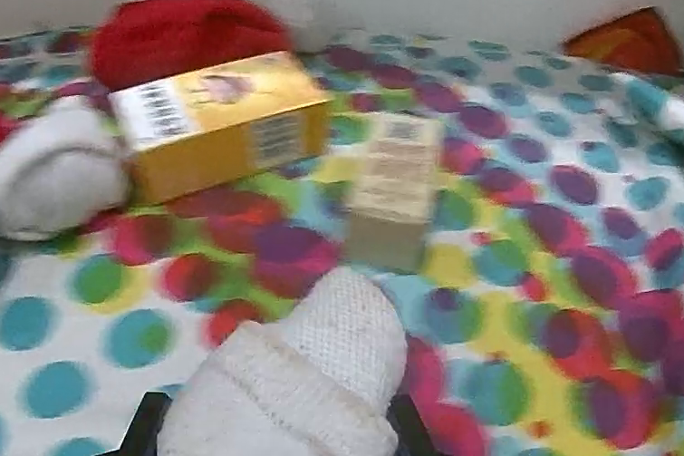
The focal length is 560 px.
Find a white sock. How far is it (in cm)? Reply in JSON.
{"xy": [276, 446], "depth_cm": 9.3}
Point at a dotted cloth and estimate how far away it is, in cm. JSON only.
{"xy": [643, 353], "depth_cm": 17.1}
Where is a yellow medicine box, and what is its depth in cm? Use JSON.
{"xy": [206, 127], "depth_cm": 21.5}
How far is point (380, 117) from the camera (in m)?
0.217
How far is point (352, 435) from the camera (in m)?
0.095
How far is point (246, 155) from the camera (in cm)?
22.9
